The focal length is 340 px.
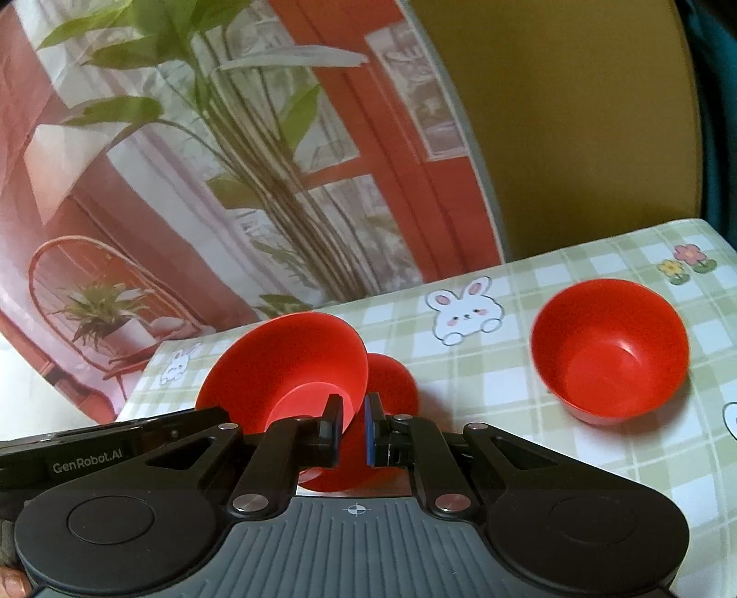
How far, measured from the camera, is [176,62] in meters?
0.255

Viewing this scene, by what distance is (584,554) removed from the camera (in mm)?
36

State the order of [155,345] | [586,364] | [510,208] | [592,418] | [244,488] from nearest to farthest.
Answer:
1. [244,488]
2. [592,418]
3. [586,364]
4. [510,208]
5. [155,345]

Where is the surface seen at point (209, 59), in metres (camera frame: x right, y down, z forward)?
(-0.149, -0.280, 0.258)

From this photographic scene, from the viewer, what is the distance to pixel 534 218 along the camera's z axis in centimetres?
40.1

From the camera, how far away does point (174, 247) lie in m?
0.467

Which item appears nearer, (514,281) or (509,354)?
(509,354)

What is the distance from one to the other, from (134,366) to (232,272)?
470 mm

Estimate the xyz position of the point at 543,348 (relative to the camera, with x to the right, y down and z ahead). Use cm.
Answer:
(13.6, 1.7, 21.6)

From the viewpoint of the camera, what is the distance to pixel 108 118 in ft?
0.967

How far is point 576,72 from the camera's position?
0.774ft

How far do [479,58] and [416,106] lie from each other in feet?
0.384

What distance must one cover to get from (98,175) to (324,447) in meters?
0.503

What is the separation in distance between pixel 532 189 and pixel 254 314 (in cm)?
47.7

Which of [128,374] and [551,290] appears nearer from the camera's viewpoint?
[551,290]

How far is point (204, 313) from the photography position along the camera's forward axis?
1.946 ft

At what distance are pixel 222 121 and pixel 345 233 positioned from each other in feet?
0.676

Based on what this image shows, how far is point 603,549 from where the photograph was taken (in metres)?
0.035

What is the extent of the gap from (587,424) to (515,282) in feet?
0.592

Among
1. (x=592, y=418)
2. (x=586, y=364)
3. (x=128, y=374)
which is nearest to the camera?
(x=592, y=418)

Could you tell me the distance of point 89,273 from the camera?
504 millimetres

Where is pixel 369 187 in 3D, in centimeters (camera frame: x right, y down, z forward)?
(2.0, -15.3, 36.2)
